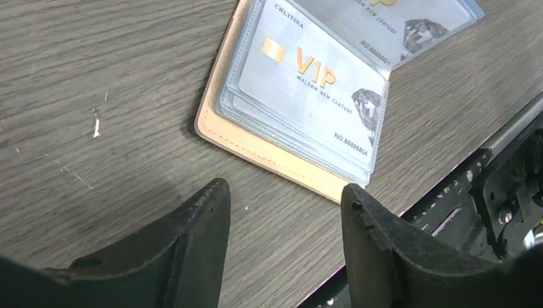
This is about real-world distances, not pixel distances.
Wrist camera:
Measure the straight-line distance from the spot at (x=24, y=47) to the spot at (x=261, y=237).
120 mm

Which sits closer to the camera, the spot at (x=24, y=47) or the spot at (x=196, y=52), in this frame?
The spot at (x=24, y=47)

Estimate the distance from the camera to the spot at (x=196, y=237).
98 mm

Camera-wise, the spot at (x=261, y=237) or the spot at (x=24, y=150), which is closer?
The spot at (x=24, y=150)

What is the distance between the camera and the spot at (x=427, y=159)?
260 mm

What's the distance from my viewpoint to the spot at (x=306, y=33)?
192 mm

